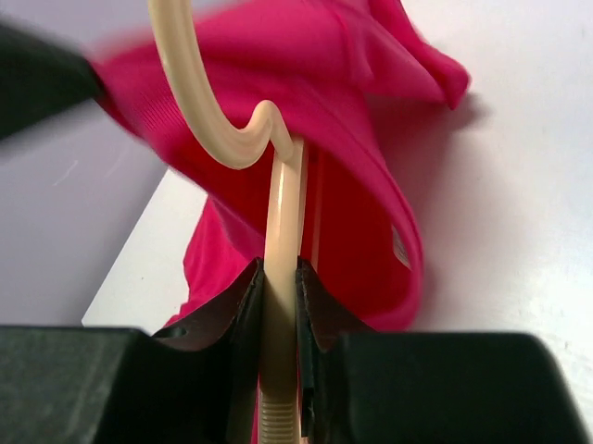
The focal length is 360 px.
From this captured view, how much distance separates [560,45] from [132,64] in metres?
0.269

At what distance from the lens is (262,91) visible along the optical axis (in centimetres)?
14.0

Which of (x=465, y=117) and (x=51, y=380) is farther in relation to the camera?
(x=465, y=117)

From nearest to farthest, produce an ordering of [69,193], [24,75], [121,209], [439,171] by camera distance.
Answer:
1. [24,75]
2. [439,171]
3. [69,193]
4. [121,209]

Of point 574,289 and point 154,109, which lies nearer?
point 154,109

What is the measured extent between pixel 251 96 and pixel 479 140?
183 millimetres

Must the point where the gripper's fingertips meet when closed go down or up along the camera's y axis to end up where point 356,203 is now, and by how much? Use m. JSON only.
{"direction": "up", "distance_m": 0.029}

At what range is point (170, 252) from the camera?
0.510m

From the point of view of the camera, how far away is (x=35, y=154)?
1.943ft

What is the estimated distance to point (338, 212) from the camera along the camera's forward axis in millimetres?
185

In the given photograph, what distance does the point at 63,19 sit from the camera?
0.582 meters

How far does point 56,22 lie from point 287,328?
70.0cm

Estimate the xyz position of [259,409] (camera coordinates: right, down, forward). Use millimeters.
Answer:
(-11, 55, 110)

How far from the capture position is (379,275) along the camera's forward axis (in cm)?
21.1

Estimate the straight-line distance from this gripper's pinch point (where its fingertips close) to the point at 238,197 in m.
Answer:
0.035

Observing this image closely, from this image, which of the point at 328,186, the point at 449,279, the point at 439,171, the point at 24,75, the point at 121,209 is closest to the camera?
the point at 24,75

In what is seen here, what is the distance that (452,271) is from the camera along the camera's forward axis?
221mm

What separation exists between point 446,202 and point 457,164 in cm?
3.0

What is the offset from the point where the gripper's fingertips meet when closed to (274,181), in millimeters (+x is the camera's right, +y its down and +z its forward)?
(-2, -34, -12)

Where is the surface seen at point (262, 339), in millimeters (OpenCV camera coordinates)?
(-11, 36, 116)

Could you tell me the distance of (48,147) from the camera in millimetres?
601

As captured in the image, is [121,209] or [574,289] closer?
[574,289]

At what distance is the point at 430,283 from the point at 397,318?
36 millimetres

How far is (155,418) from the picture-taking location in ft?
0.131

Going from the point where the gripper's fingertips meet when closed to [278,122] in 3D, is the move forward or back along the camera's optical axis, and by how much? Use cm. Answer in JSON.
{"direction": "back", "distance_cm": 2.6}

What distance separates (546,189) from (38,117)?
9.58 inches

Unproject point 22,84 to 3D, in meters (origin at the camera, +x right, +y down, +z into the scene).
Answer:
(-0.084, -0.044, 0.110)
